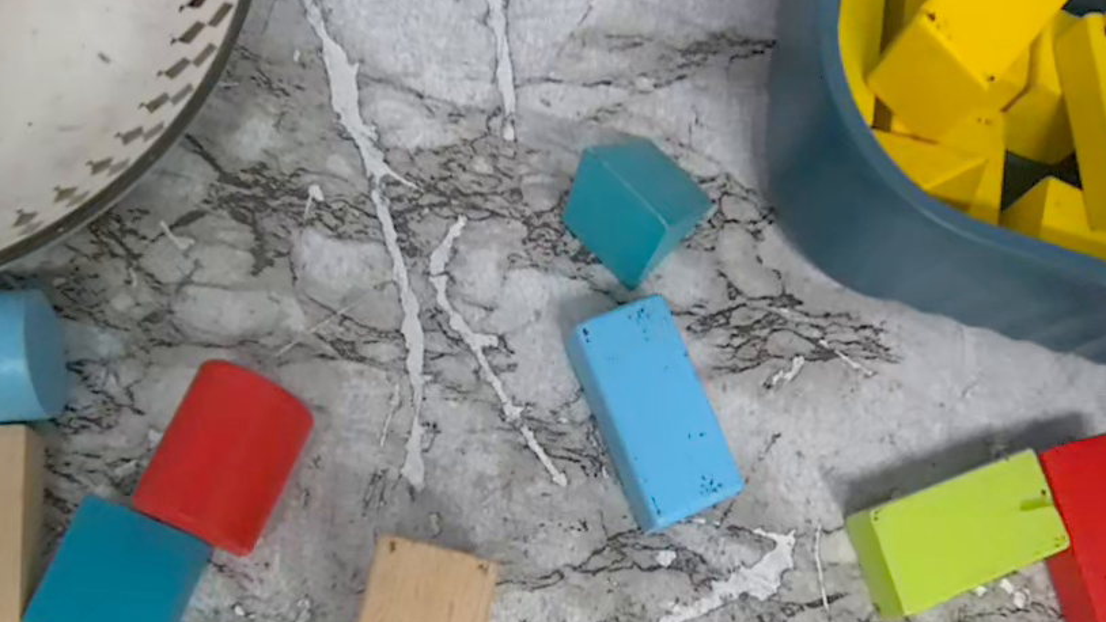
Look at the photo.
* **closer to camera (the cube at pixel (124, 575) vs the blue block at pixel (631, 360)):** cube
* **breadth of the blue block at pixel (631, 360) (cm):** 3.0
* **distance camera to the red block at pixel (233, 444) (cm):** 20.8
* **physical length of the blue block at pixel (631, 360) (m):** 0.056
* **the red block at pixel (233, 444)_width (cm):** 2.9
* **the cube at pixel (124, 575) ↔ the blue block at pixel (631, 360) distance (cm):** 13.3
